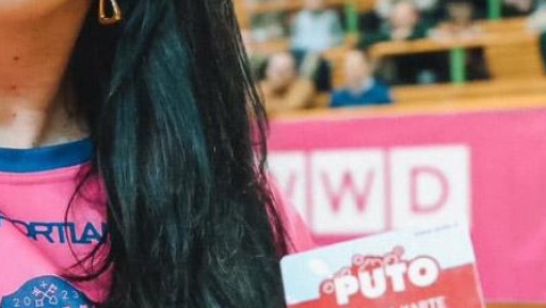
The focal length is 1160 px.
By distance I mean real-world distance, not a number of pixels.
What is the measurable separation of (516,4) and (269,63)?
1.87 m

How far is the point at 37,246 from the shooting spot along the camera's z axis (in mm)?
1049

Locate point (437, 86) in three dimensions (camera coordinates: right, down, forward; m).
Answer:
(0.86, -0.36, 6.24)

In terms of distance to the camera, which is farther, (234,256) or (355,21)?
(355,21)

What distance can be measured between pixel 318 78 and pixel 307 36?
768mm

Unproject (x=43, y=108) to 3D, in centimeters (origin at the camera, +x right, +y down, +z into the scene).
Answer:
(-23, -5, 117)

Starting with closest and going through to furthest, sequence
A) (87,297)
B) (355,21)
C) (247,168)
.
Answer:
(87,297), (247,168), (355,21)

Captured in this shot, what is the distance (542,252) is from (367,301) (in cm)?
413

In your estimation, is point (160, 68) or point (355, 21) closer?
point (160, 68)

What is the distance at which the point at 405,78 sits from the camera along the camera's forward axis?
6.90 m

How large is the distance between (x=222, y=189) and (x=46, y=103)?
0.66 ft

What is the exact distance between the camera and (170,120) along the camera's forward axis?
1.22 m

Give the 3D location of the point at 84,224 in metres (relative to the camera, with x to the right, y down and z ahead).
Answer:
(-0.18, 0.07, 1.10)

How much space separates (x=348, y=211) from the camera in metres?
4.96

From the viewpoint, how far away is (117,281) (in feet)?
3.49

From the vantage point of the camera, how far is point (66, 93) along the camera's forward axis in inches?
48.3

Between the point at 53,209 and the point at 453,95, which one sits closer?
the point at 53,209

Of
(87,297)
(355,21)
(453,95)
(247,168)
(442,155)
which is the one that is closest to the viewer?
(87,297)

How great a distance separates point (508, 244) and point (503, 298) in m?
0.23

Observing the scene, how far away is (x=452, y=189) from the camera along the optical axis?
4.85 metres

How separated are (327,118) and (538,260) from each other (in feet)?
3.38

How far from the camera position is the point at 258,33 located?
805 centimetres

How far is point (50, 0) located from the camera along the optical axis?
41.9 inches
